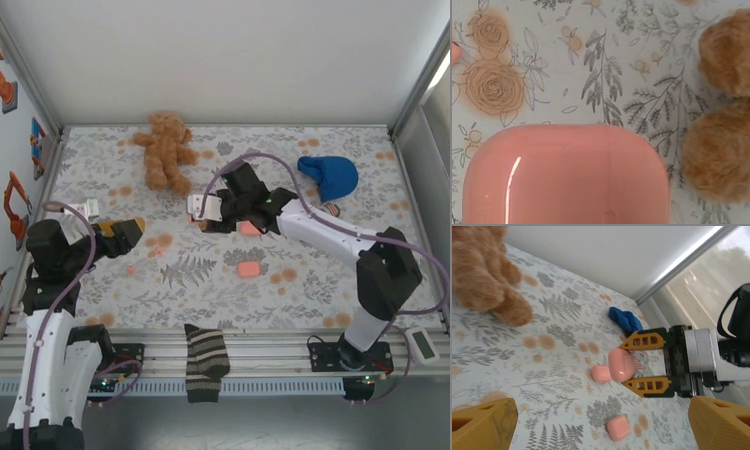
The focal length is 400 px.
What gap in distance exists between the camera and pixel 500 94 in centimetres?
27.2

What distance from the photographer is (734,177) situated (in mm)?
276

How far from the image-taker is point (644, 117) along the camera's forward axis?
0.327 metres

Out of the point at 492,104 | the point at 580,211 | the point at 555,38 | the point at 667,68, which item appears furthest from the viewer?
the point at 667,68

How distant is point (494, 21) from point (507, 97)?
59 millimetres

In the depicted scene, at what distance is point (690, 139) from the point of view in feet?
0.974

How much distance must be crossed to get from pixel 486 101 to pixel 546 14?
0.294ft

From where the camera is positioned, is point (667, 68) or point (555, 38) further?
point (667, 68)

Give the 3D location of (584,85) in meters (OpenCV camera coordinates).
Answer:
(-0.013, -0.020, 0.308)

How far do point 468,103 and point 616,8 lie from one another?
158 millimetres

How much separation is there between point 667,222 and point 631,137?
2.0 cm

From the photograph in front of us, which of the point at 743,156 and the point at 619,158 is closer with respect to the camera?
the point at 619,158

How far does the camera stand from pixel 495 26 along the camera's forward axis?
28.7cm

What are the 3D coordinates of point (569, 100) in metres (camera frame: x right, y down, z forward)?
(-0.024, -0.009, 0.298)

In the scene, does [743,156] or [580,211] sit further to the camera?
[743,156]

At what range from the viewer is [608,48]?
0.331 m

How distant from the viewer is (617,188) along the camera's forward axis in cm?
8.1

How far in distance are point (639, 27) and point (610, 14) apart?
0.097 feet

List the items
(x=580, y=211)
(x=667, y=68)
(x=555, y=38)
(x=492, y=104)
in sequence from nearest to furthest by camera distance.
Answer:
(x=580, y=211)
(x=492, y=104)
(x=555, y=38)
(x=667, y=68)

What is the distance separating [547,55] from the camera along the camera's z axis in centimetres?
30.1

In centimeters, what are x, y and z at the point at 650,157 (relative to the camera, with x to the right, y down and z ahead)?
(1.0, 1.0, 8.7)

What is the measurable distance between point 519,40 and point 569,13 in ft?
0.170

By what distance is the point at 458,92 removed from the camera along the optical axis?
0.258 metres
